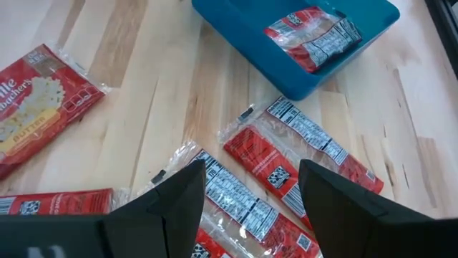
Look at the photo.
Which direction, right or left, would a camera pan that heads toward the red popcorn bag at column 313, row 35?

right

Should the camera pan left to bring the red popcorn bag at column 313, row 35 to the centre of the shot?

no

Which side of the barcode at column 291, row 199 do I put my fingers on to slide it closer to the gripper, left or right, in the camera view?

right

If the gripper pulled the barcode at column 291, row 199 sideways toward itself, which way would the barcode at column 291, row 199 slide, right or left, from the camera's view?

left

